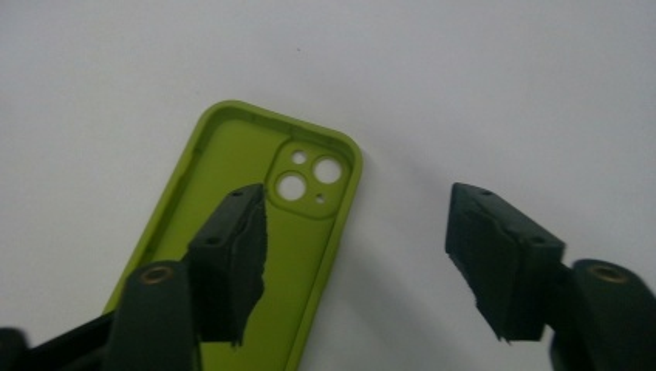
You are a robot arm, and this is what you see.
**Question:** Pick the farther one: the spot at pixel (x=424, y=57) or the spot at pixel (x=347, y=203).
1) the spot at pixel (x=347, y=203)
2) the spot at pixel (x=424, y=57)
**Answer:** 2

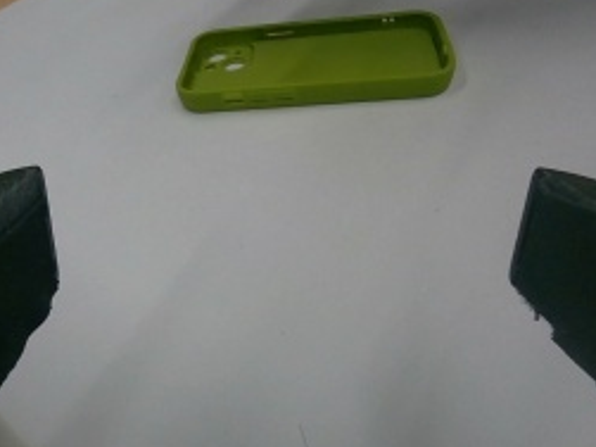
**Question:** Pick the farther one: the spot at pixel (x=1, y=317) or the spot at pixel (x=523, y=160).
1) the spot at pixel (x=523, y=160)
2) the spot at pixel (x=1, y=317)
**Answer:** 1

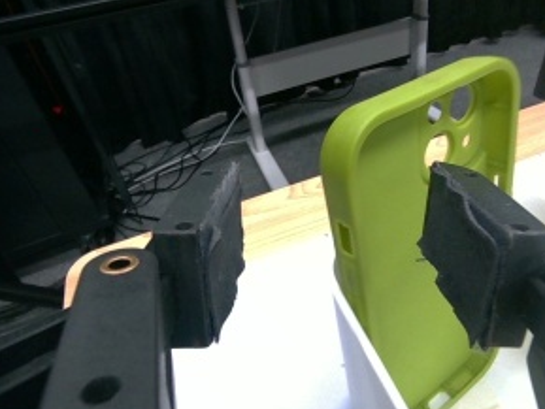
**Question:** Pick the farther one: the spot at pixel (x=332, y=198) or the spot at pixel (x=193, y=157).
1) the spot at pixel (x=193, y=157)
2) the spot at pixel (x=332, y=198)
**Answer:** 1

